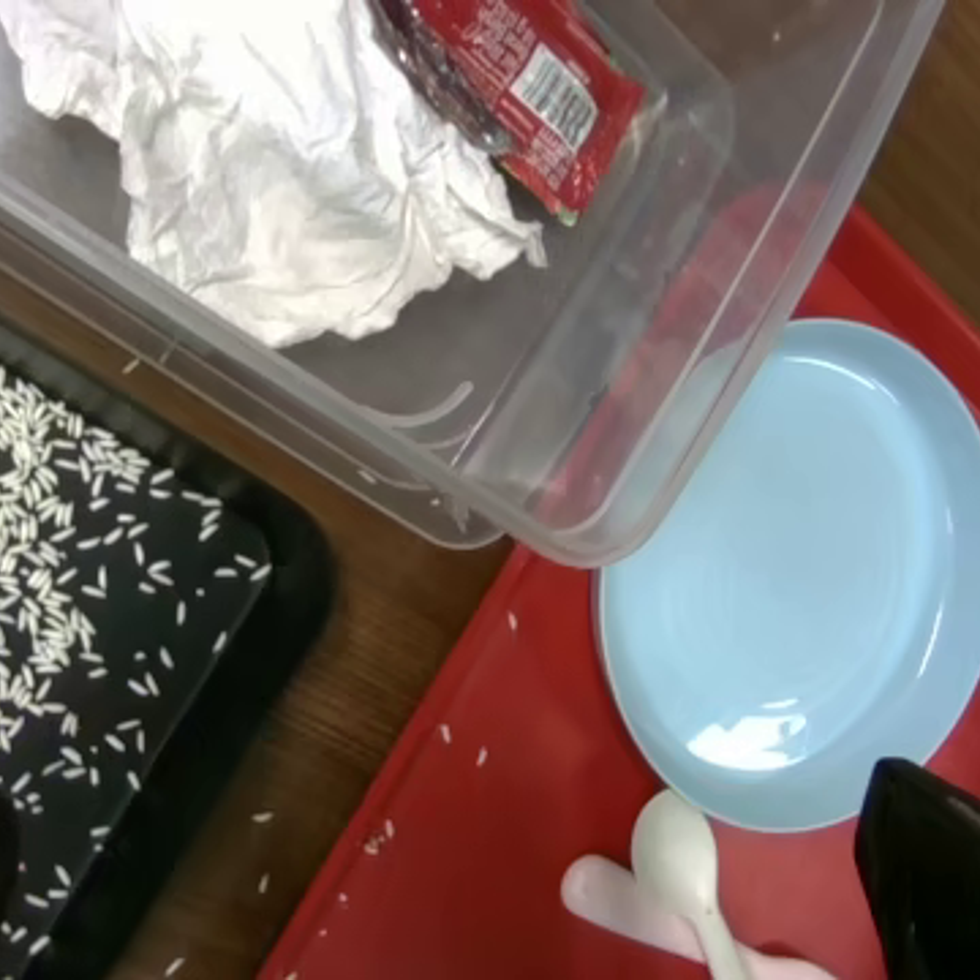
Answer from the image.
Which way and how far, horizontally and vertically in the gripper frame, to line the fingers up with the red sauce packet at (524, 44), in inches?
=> To line the gripper up with the red sauce packet at (524, 44) in its own frame, it should move 1 in right and 3 in up.
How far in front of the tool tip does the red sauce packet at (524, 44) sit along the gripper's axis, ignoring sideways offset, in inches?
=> The red sauce packet at (524, 44) is 9 in ahead.
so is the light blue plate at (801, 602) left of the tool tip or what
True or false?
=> False
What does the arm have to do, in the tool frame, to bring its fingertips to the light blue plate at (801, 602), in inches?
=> The TCP reaches the light blue plate at (801, 602) after a tool-frame translation of 6 in right, 5 in down and 8 in forward.
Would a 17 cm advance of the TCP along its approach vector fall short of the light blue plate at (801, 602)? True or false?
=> True
